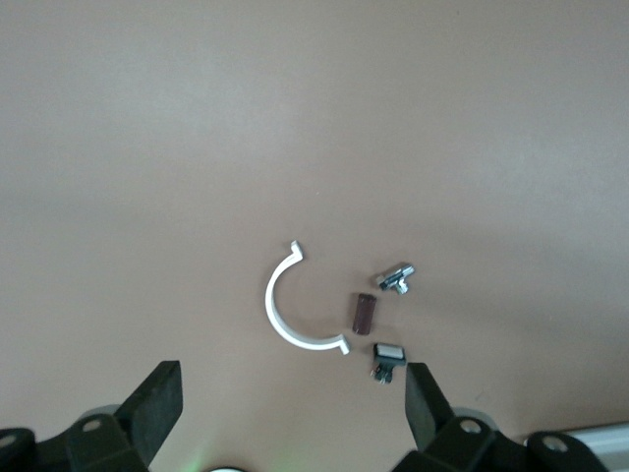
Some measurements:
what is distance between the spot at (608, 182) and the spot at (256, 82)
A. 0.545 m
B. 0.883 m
A.
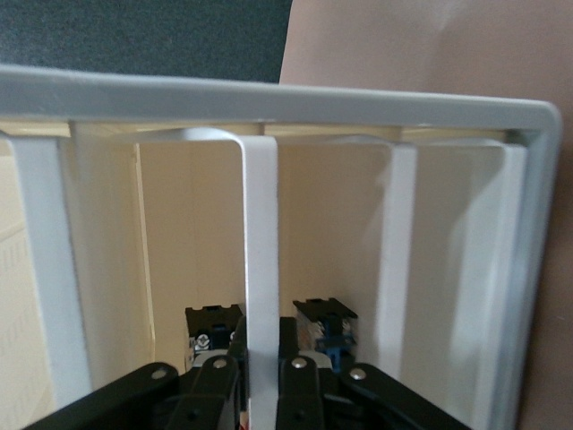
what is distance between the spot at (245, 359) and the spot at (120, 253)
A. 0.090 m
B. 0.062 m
A.
